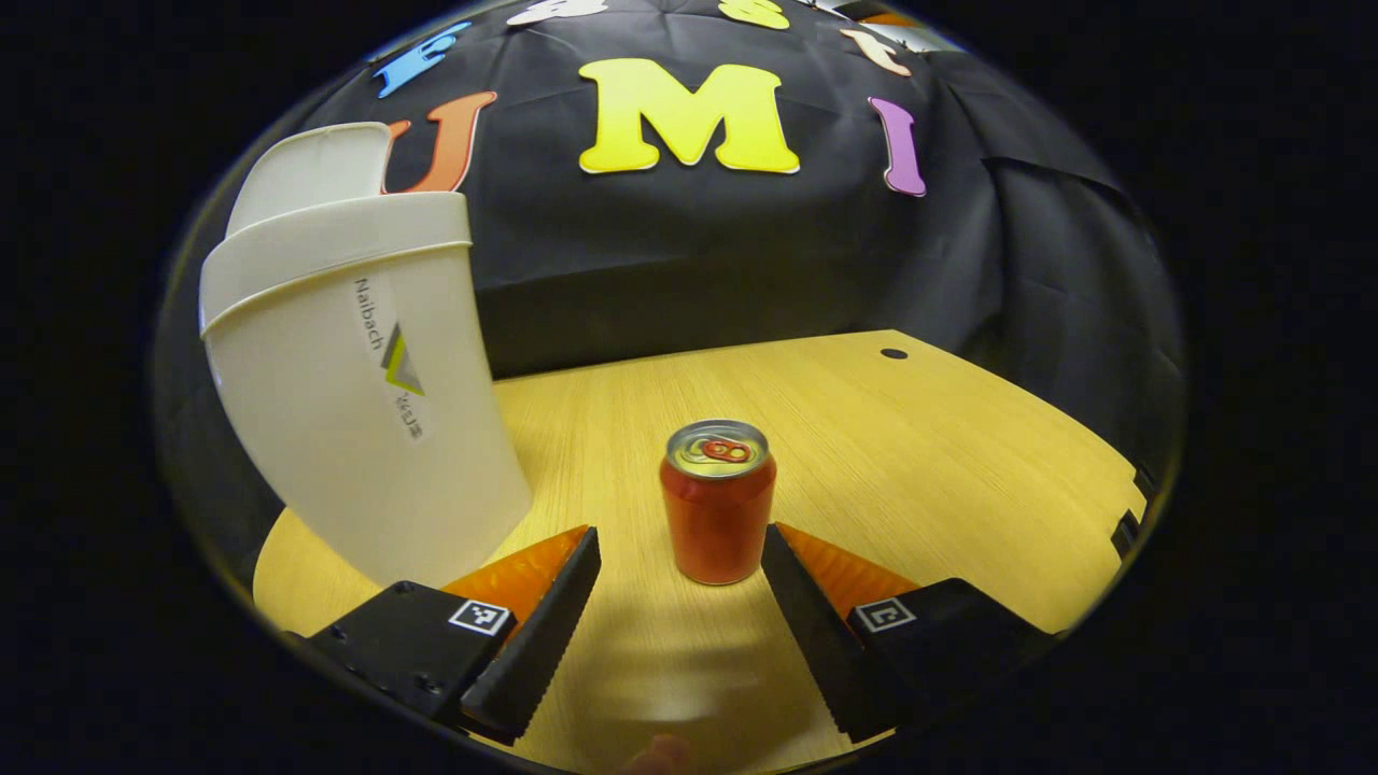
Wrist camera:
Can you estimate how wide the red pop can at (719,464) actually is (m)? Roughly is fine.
0.06 metres
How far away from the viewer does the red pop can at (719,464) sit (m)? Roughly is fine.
0.17 metres
